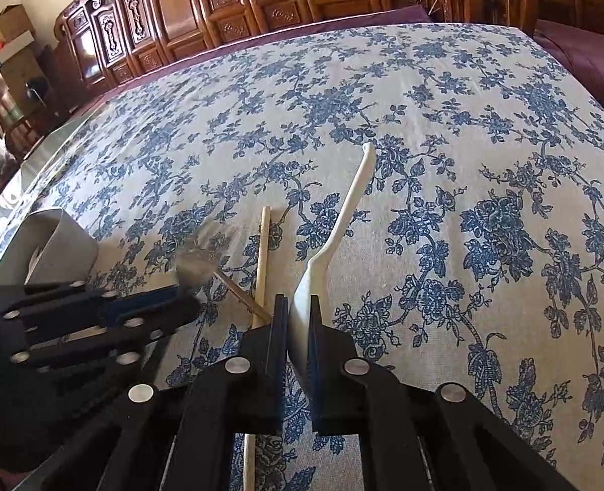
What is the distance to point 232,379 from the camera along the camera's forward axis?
0.243 feet

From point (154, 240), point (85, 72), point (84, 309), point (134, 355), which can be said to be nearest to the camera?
point (134, 355)

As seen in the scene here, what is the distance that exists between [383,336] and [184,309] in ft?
0.366

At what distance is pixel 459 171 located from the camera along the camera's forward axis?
0.648 feet

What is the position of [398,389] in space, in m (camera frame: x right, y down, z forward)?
(0.025, 0.037, 0.072)

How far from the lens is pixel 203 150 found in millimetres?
298

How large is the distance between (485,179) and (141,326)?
0.761 ft

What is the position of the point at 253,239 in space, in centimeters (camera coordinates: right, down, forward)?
(-3.3, -0.4, 21.0)

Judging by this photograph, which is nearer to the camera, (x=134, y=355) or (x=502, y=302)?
(x=134, y=355)

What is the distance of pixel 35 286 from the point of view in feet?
0.451

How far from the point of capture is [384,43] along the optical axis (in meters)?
0.372

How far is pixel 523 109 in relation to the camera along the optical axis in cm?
22.0

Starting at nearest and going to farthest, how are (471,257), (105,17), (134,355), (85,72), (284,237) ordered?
(134,355), (471,257), (284,237), (105,17), (85,72)

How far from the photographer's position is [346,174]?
22.5 centimetres

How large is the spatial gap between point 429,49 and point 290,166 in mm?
284

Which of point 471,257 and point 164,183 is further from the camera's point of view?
point 164,183

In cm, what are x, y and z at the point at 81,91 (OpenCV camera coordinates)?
(-137.4, -93.5, 138.6)

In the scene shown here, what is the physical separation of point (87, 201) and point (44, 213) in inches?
3.30

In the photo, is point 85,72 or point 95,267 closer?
point 95,267

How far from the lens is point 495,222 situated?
166 millimetres

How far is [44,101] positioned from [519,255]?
2.141m

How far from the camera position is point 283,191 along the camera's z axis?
23.1cm

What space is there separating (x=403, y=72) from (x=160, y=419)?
373 mm
